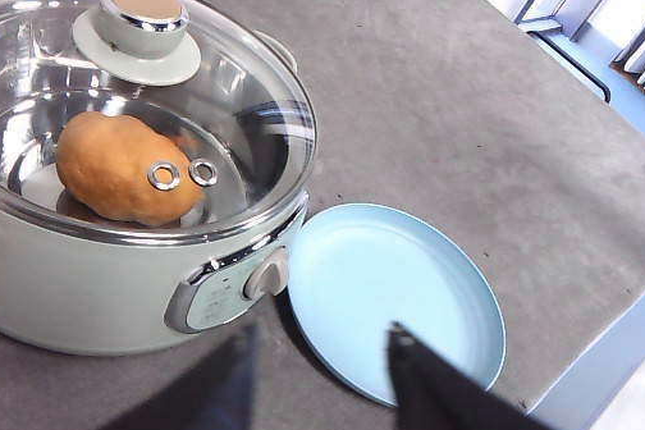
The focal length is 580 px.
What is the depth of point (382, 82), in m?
0.73
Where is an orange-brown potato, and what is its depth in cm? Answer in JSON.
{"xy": [124, 168], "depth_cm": 35.1}
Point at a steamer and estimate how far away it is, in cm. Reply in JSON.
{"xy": [69, 282], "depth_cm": 30.4}
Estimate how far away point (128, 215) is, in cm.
36.8
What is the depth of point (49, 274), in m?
0.30
